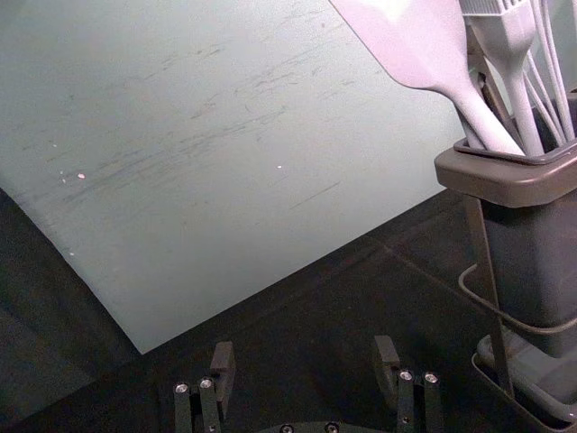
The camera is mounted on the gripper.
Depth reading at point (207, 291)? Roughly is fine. 729 mm from the camera.
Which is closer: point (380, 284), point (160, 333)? Point (380, 284) sits closer.
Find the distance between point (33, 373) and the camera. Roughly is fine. Close to 561 mm.
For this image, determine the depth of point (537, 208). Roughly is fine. Its depth is about 198 mm.
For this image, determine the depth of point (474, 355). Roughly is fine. I'd estimate 346 mm.
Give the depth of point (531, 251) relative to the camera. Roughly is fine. About 215 mm.
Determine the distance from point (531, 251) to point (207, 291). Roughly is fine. Just about 619 mm.
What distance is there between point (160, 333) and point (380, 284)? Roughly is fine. Around 491 mm.
